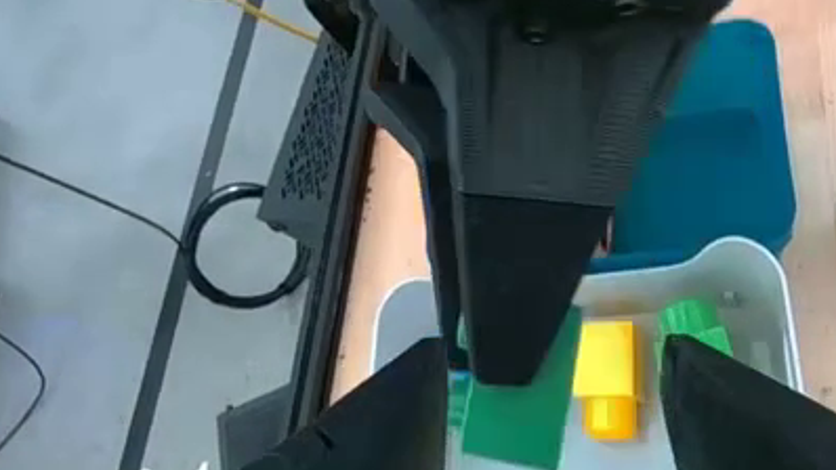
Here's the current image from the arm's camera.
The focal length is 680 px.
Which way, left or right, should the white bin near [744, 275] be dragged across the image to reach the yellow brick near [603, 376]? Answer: left
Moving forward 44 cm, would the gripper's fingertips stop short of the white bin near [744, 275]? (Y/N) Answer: N.
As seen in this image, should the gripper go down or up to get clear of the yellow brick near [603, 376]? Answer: up
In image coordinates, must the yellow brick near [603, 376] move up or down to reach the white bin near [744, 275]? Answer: up
